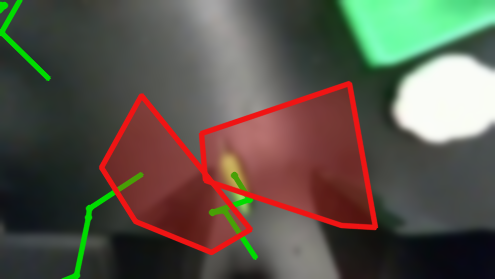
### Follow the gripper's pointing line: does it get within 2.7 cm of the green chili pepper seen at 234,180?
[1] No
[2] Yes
1

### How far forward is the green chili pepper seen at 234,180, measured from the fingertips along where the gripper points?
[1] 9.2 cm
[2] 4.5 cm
1

